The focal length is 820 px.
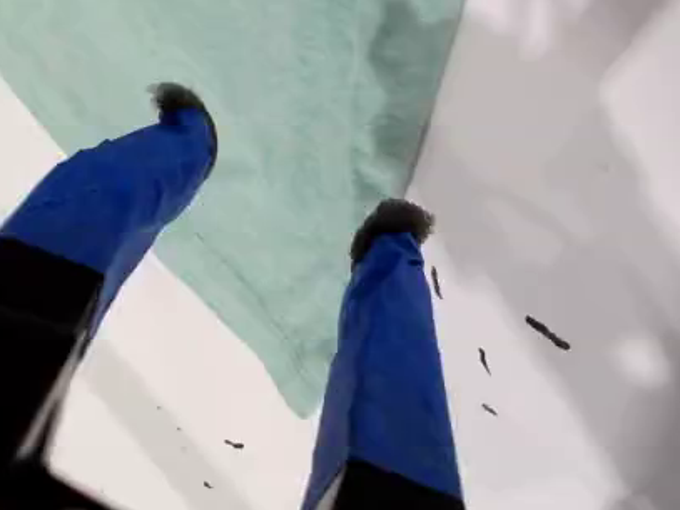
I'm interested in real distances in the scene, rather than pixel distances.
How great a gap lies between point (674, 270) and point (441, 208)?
0.08 m

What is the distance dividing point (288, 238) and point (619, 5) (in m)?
0.15

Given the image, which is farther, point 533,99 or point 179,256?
point 179,256

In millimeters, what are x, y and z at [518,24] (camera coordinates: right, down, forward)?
(52, -67, 242)

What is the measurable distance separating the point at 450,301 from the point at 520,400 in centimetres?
4.2

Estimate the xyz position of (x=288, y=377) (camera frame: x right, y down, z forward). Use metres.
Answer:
(-0.022, 0.051, 0.339)

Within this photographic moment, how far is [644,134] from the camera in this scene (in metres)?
0.23

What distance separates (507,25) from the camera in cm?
24.4

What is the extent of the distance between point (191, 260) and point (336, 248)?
0.07 meters

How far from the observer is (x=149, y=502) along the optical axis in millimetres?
422

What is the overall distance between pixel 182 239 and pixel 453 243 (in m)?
0.12

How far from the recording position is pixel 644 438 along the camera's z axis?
26.3 cm

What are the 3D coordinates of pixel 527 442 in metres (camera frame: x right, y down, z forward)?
(0.066, 0.066, 0.287)

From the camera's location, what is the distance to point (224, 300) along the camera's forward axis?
1.135 feet

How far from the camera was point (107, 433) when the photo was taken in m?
0.43

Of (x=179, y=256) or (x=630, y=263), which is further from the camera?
(x=179, y=256)

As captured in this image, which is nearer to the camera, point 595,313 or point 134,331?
point 595,313

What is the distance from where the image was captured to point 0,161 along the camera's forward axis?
16.47 inches

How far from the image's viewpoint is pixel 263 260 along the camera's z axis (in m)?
0.33

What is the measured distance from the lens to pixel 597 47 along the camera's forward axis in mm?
232

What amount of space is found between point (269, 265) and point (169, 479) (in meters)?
0.15
